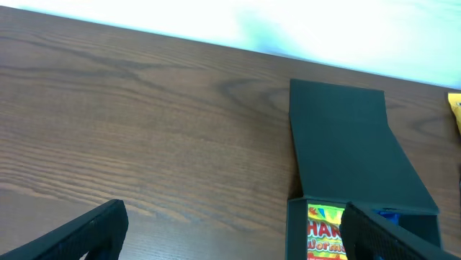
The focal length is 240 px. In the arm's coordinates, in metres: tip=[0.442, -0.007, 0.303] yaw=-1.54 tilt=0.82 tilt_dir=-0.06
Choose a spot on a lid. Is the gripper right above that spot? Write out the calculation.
Lid: at (356, 168)
Where the gripper would land: (214, 216)
Offset right in the image ~ 0.224 m
Offset up in the image ~ 0.073 m
Image right, in the arm's axes = (cos(yaw), sin(yaw)) = (cos(-1.54), sin(-1.54)) = (0.031, -1.000)
Image up, in the arm's axes = (-sin(yaw), cos(yaw)) = (1.000, 0.031)
Move = offset right * image right + offset up * image up = 0.224 * (0.031, -1.000) + 0.073 * (1.000, 0.031) = (0.080, -0.222) m
New position = tip + move = (0.442, -0.007) + (0.080, -0.222) = (0.522, -0.229) m
Length of the move = sqrt(0.080**2 + (-0.222)**2) = 0.236 m
Lined up (within 0.02 m)? 0.236 >= 0.02, so no
